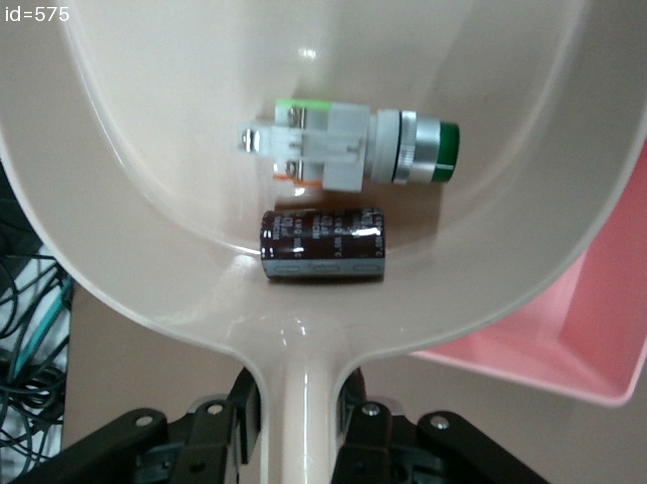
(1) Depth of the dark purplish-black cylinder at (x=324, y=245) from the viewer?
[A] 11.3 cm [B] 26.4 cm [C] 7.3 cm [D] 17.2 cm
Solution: [D] 17.2 cm
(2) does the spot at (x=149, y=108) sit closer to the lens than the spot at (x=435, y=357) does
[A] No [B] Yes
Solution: [B] Yes
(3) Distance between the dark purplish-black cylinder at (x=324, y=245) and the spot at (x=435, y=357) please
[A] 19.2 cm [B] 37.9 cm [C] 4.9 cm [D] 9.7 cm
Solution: [A] 19.2 cm
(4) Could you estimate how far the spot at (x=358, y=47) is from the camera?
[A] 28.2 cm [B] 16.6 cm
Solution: [B] 16.6 cm
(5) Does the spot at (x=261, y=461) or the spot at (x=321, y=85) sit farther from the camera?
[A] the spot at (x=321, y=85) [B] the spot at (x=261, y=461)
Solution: [A] the spot at (x=321, y=85)
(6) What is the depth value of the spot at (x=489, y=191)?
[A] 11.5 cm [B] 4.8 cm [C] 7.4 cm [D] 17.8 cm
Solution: [D] 17.8 cm
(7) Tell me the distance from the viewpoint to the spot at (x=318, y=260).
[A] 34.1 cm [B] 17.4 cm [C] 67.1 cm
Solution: [B] 17.4 cm
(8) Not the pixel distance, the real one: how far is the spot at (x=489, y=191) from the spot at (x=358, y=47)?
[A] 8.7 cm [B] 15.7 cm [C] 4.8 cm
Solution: [A] 8.7 cm
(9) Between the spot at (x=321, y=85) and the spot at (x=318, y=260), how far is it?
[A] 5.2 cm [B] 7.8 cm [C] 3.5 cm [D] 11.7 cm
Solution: [B] 7.8 cm
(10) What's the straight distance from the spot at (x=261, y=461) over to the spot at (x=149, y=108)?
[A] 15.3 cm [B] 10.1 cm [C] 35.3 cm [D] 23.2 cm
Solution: [A] 15.3 cm
